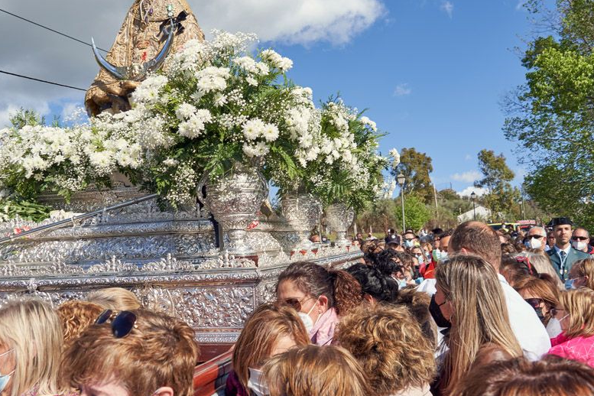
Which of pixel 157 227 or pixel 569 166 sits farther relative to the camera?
pixel 569 166

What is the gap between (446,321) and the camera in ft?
11.1

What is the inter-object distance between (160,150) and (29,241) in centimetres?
238

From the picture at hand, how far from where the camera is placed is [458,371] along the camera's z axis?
2.45 meters

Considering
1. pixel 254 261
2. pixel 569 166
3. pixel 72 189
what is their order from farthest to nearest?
pixel 569 166
pixel 72 189
pixel 254 261

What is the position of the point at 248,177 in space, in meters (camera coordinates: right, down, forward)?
(-0.42, -0.17, 4.45)

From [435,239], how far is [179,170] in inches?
285

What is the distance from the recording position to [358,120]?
6565 mm

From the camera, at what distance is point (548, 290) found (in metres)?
3.76

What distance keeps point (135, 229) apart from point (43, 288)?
119 cm

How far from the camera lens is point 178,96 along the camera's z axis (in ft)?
14.6

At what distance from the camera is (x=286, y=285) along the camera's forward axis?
318 centimetres

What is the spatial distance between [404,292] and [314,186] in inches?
81.0

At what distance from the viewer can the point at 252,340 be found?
7.35 feet

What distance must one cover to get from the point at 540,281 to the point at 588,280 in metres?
0.45

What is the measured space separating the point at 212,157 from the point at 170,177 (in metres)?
0.50

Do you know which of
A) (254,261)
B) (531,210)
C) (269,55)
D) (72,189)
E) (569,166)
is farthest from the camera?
(531,210)

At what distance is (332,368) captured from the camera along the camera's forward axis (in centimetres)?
165

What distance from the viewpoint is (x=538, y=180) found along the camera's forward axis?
608 inches

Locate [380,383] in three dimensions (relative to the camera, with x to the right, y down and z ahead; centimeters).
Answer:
(33, 74, 209)

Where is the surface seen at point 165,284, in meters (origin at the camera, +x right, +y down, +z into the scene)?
(-1.04, 0.68, 4.04)

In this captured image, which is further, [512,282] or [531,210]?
[531,210]

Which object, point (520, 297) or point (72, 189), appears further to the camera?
point (72, 189)
